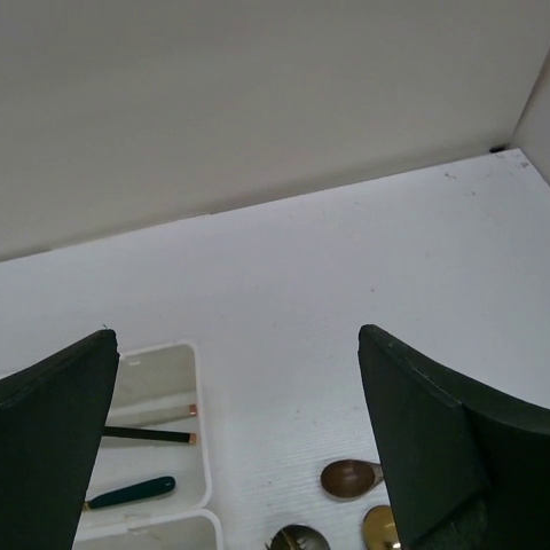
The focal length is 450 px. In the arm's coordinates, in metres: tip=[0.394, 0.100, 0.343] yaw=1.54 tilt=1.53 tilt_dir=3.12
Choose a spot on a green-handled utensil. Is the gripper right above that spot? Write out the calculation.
Green-handled utensil: at (160, 486)
Spot straight below the gripper: (301, 514)
Offset right in the picture: about -0.127 m
Offset up in the picture: about 0.024 m
Picture right, in the arm's axes = (cos(yaw), sin(yaw)) = (cos(1.54), sin(1.54)) = (0.031, 1.000)
Picture up, in the arm's axes = (-sin(yaw), cos(yaw)) = (-1.000, 0.031)
Move = offset right * picture right + offset up * picture up = -0.127 * (0.031, 1.000) + 0.024 * (-1.000, 0.031) = (-0.028, -0.126) m
New position = tip + move = (0.394, 0.100) + (-0.028, -0.126) = (0.366, -0.026) m
Distance to move = sqrt((-0.028)^2 + (-0.126)^2) = 0.129 m
Lined up (within 0.02 m)? 0.129 >= 0.02, so no
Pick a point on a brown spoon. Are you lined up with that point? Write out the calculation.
Brown spoon: at (348, 478)
Spot straight below the gripper: (301, 514)
Offset right in the picture: about 0.044 m
Offset up in the picture: about 0.024 m
Picture right, in the arm's axes = (cos(yaw), sin(yaw)) = (cos(1.54), sin(1.54)) = (0.031, 1.000)
Picture up, in the arm's axes = (-sin(yaw), cos(yaw)) = (-1.000, 0.031)
Move = offset right * picture right + offset up * picture up = 0.044 * (0.031, 1.000) + 0.024 * (-1.000, 0.031) = (-0.023, 0.045) m
New position = tip + move = (0.394, 0.100) + (-0.023, 0.045) = (0.371, 0.145) m
Distance to move = sqrt((-0.023)^2 + 0.045^2) = 0.051 m
Lined up (within 0.02 m)? 0.051 >= 0.02, so no
